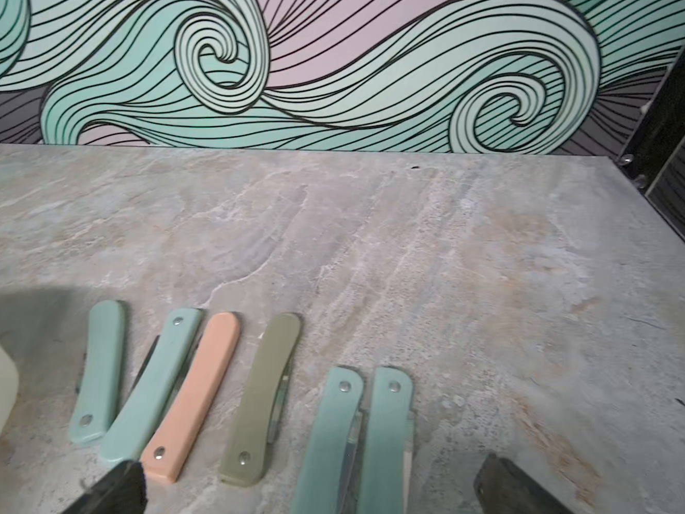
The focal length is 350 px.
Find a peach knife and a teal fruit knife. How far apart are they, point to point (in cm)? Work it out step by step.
Peach knife: at (167, 449), depth ~ 17.6 cm
Teal fruit knife: at (326, 471), depth ~ 16.5 cm
Offset in the image plane ~ 7.9 cm
Depth offset = 17.6 - 16.5 = 1.1 cm
Total distance = sqrt(offset in the image plane**2 + depth offset**2) = sqrt(7.9**2 + 1.1**2) = 8.0 cm
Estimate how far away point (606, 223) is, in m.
0.293
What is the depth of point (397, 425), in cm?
17.9
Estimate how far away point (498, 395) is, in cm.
19.5
